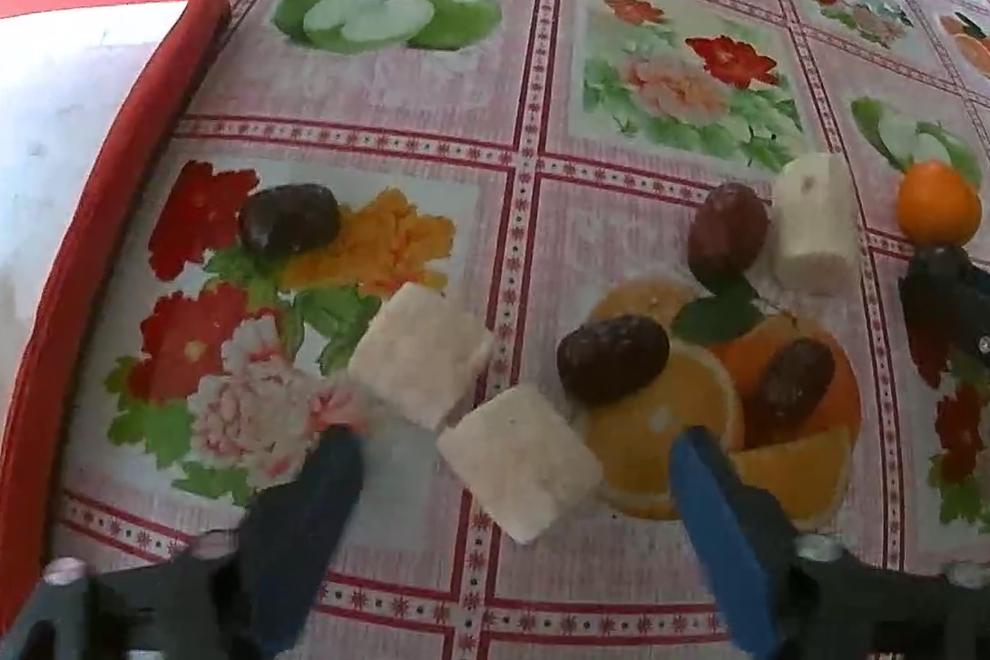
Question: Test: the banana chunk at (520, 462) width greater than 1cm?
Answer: yes

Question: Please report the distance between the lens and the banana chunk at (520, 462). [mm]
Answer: ~102mm

